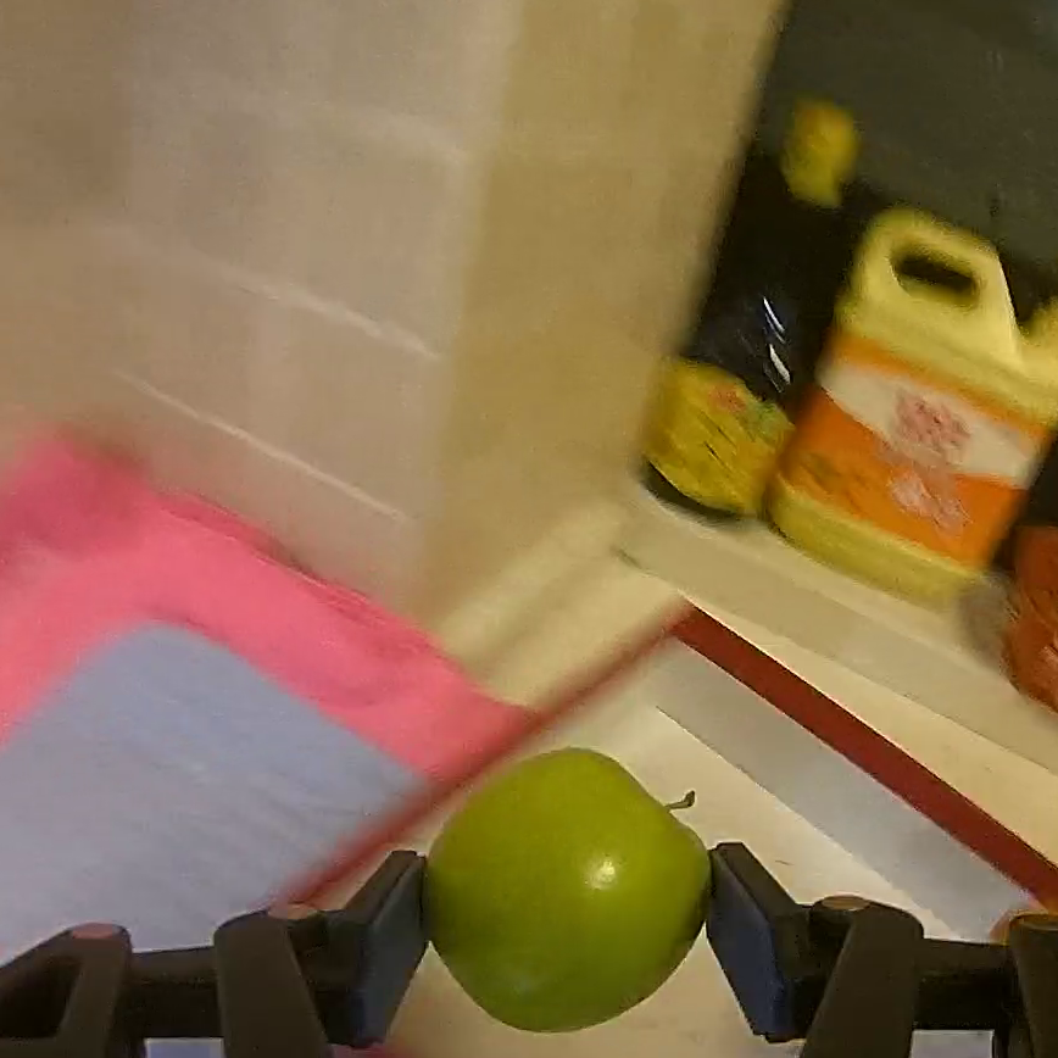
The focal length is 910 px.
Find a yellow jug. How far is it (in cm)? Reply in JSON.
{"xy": [940, 406], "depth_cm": 48.3}
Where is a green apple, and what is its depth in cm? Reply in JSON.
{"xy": [567, 889], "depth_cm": 12.8}
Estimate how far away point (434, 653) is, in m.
0.400
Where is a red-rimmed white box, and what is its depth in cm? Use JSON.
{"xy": [876, 759], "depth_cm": 35.3}
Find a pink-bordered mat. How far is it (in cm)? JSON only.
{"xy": [98, 677], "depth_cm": 37.6}
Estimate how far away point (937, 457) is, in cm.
50.1
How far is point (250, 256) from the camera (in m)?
0.330
